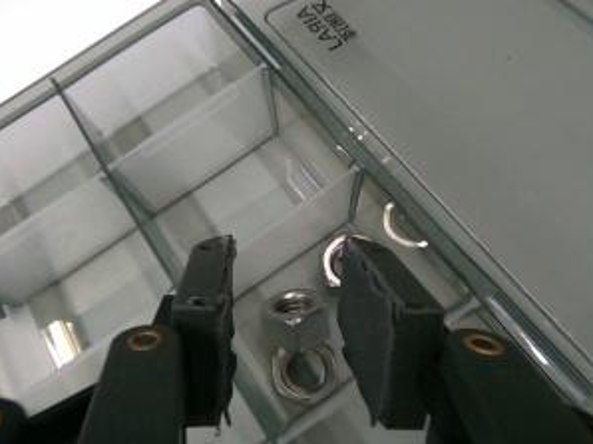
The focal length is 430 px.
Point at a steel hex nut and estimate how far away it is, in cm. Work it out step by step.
Position in the image: (293, 307)
Edges: (266, 324), (327, 315)
Size in the image = √((327 − 266)² + (324 − 315)²) = 62 px
True size ≈ 1.8 cm
Distance from the camera = focal length × true size ÷ size in the image = 430 × 1.8 ÷ 62 = 12.5 cm
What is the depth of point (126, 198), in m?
0.15
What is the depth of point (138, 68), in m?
0.17
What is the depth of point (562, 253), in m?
0.15
